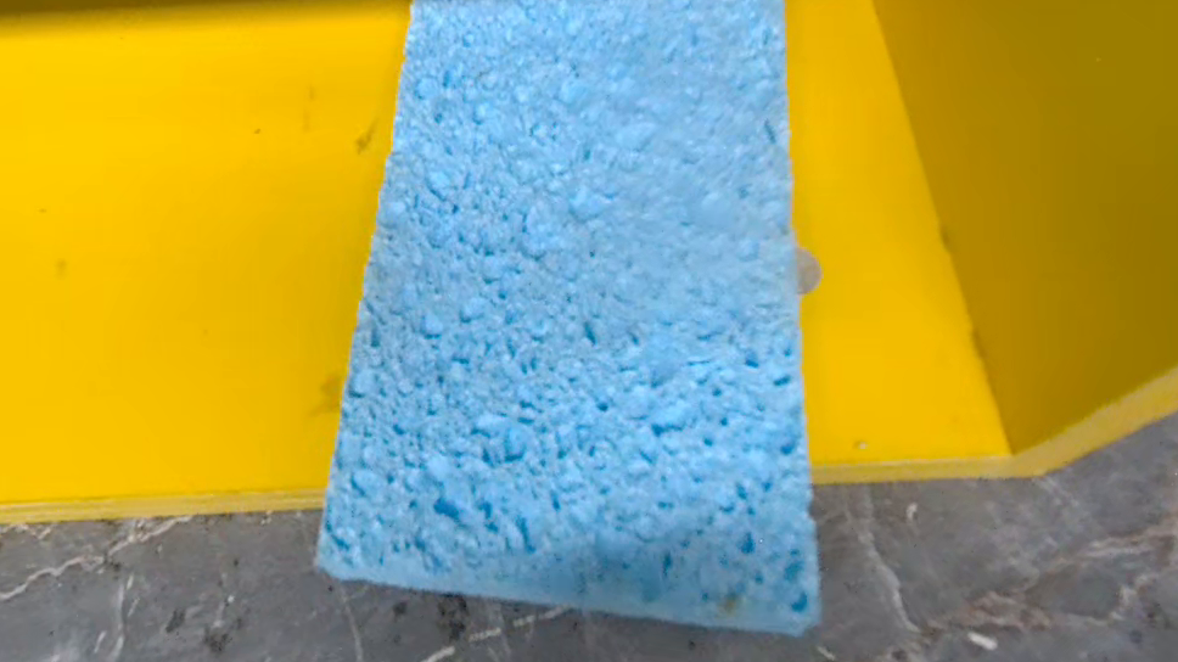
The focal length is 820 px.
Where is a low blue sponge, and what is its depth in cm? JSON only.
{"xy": [576, 424], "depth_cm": 13.3}
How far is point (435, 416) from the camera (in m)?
0.13
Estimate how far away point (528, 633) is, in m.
0.14
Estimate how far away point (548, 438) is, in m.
0.13
